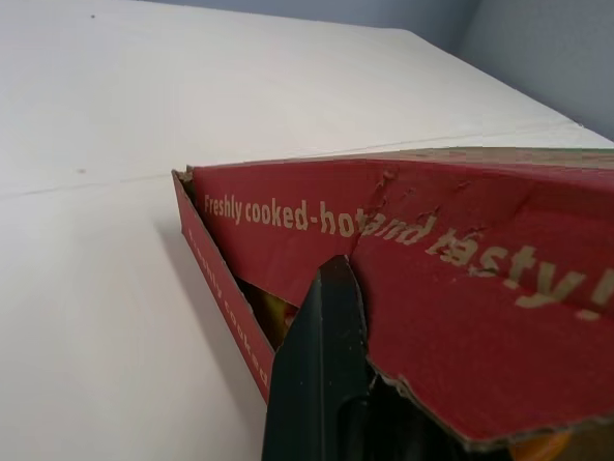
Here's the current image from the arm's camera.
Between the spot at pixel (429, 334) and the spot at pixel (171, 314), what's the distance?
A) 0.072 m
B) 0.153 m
B
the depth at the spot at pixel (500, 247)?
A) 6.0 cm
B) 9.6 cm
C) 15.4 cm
A
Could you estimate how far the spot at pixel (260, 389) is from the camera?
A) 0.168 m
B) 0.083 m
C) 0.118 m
A
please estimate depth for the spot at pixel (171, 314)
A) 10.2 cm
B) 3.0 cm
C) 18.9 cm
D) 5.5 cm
C
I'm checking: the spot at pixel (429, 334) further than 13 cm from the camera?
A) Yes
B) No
B
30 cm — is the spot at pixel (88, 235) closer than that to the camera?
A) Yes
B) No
A
